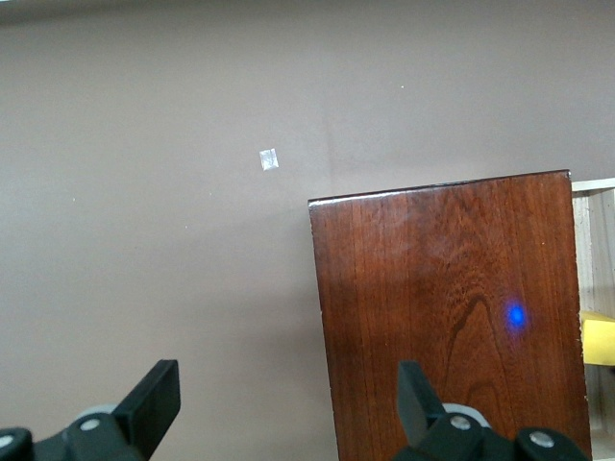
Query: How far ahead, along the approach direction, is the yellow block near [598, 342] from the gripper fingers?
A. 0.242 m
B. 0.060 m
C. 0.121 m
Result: A
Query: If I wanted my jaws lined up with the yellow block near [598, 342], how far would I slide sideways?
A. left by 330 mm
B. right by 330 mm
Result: B
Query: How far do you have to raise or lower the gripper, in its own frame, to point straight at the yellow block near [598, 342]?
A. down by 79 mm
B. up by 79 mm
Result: A
